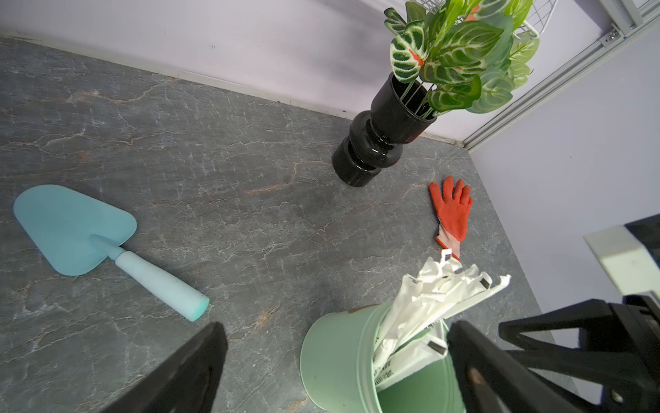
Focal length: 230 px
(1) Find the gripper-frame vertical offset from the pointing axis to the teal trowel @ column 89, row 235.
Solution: It's 5.1 centimeters down in the gripper's frame.
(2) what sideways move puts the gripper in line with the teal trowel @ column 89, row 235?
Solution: My estimate is 25.8 centimeters to the left.
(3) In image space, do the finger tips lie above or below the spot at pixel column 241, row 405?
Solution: In the frame, the finger tips are above the spot at pixel column 241, row 405.
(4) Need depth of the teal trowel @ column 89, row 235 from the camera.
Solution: I'd estimate 24.5 centimeters.
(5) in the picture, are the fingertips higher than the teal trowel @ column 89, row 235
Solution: No.
